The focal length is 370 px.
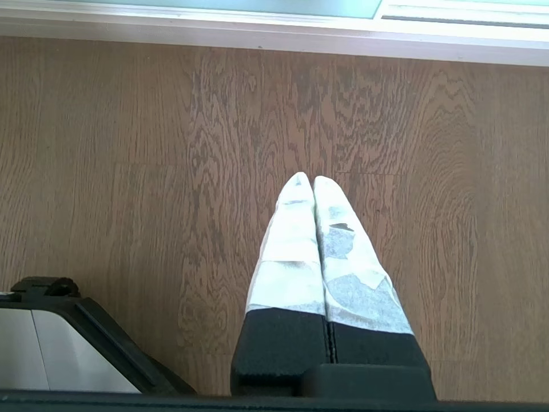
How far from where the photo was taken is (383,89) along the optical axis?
0.674m

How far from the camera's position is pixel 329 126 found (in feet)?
2.185

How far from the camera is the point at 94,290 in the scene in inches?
24.87

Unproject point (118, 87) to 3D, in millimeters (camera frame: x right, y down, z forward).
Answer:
(-282, -215, 665)

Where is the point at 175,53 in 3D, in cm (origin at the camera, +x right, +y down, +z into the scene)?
(-18.1, -27.9, 67.4)

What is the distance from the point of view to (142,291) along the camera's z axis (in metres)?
0.633

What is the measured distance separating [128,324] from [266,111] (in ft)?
1.452

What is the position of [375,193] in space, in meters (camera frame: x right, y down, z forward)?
(0.180, -0.023, 0.656)

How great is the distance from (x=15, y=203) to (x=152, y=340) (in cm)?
33.9

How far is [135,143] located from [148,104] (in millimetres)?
75

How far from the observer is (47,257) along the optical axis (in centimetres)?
63.4

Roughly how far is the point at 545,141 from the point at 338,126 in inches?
15.25

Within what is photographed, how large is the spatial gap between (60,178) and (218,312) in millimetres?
364

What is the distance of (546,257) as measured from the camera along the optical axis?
658mm

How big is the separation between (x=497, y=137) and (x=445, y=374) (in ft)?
1.426

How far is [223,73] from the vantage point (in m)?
0.672

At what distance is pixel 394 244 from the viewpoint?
648mm

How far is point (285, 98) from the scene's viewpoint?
67.0 centimetres
